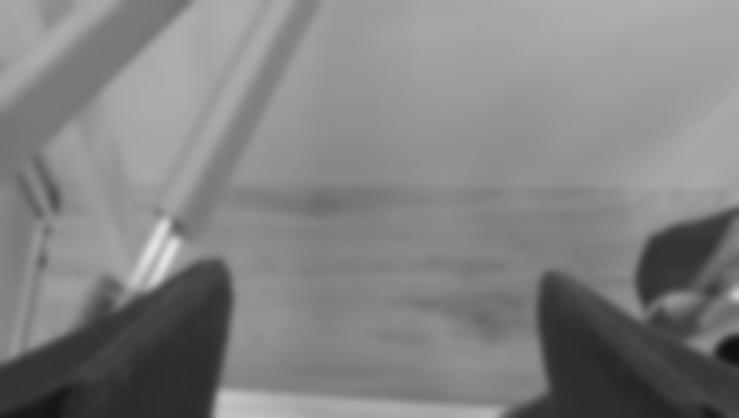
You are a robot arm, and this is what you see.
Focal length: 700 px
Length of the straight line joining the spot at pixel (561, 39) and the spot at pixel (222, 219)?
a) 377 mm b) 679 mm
a

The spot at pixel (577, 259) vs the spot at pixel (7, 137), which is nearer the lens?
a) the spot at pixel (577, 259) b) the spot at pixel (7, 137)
b

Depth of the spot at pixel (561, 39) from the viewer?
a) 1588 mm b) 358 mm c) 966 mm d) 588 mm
d

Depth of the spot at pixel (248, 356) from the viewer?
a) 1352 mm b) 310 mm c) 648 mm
c

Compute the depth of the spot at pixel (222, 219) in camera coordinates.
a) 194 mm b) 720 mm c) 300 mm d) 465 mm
b

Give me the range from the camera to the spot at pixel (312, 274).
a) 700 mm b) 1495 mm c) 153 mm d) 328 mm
a

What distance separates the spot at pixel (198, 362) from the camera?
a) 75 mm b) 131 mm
b

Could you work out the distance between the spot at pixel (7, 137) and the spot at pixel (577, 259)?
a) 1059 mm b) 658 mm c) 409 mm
b

